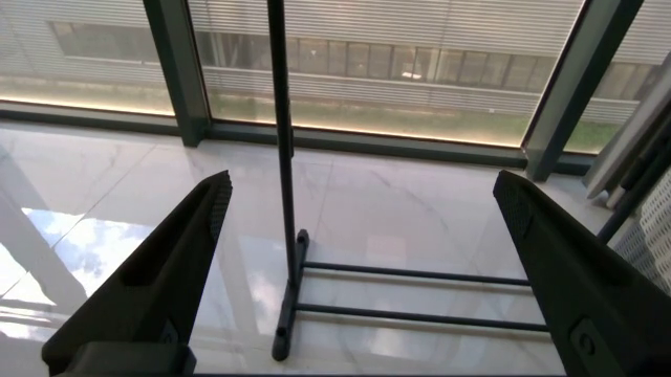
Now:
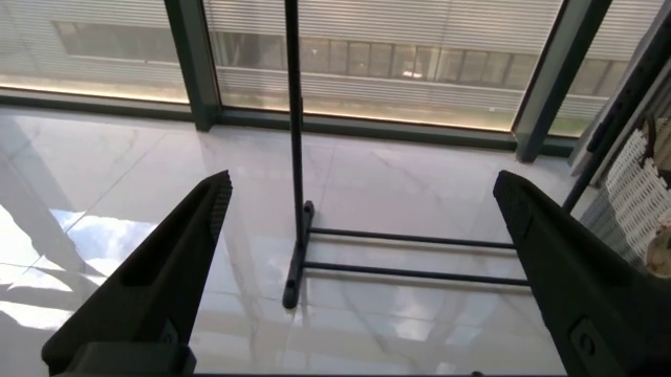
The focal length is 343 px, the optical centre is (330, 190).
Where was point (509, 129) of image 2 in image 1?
[518, 144]
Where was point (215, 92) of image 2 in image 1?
[204, 103]
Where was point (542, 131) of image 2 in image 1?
[557, 148]
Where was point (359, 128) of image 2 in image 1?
[358, 143]
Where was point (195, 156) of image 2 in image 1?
[182, 174]
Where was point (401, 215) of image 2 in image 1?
[404, 244]
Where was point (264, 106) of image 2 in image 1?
[257, 118]
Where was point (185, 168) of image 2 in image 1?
[169, 189]
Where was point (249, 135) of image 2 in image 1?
[240, 151]
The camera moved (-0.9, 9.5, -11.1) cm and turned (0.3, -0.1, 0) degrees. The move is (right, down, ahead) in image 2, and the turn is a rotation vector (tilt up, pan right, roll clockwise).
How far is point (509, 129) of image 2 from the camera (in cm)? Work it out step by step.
In image 1: (518, 144)
Lens distortion: small
With the camera's turn undone = (518, 144) rotated by (-0.3, 0.1, 0) degrees = (519, 146)
Shift in y = 146 − 129 = 17 px
Pixels from centre = 146 − 190 = -44 px
Depth = (focal length × move down − pixels from centre × move ahead) ÷ shift = (343 × 9.5 − (-44) × (-11.1)) ÷ 17 = (3258.5 − 488.4) ÷ 17 = 2770.1 ÷ 17 = 162.9 cm
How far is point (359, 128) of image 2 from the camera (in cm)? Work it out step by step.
In image 1: (358, 143)
Lens distortion: small
With the camera's turn undone = (358, 143) rotated by (-0.3, 0.1, 0) degrees = (359, 145)
Shift in y = 145 − 128 = 17 px
Pixels from centre = 145 − 190 = -45 px
Depth = (focal length × move down − pixels from centre × move ahead) ÷ shift = (343 × 9.5 − (-45) × (-11.1)) ÷ 17 = (3258.5 − 499.5) ÷ 17 = 2759 ÷ 17 = 162.3 cm
